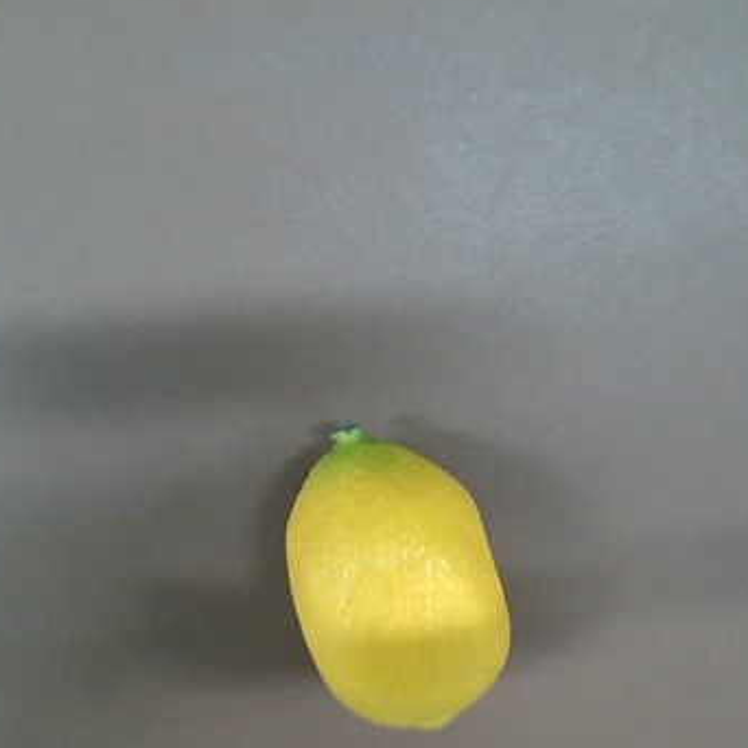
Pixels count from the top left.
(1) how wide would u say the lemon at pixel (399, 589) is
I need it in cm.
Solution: 5.8 cm
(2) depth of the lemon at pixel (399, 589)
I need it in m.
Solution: 0.223 m
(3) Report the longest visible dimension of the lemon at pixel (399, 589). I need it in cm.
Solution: 9.4 cm
